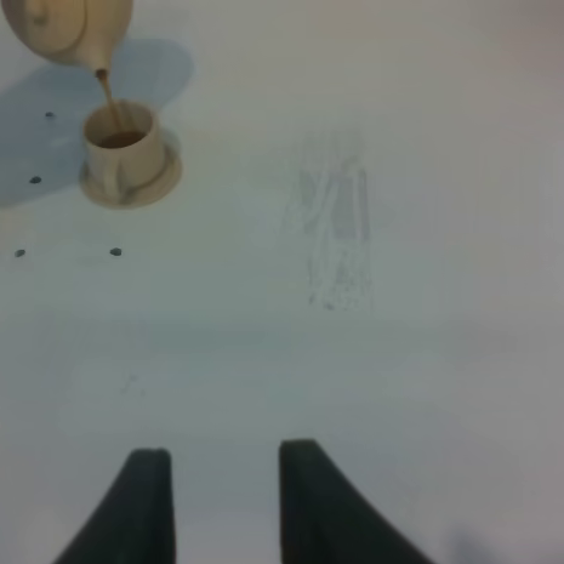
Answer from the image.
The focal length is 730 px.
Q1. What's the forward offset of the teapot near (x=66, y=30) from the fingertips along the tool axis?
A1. The approach-axis offset between the TCP and the teapot near (x=66, y=30) is 0.33 metres.

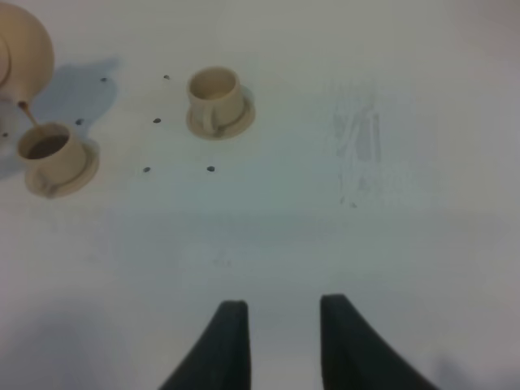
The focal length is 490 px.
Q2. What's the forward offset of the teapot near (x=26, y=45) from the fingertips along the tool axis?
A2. The approach-axis offset between the TCP and the teapot near (x=26, y=45) is 0.33 metres.

